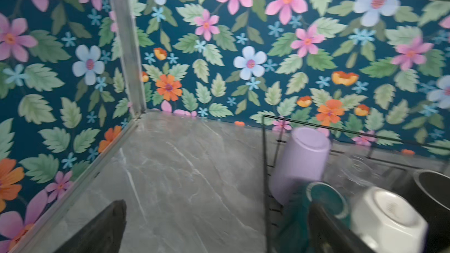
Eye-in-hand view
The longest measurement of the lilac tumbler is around 6 inches.
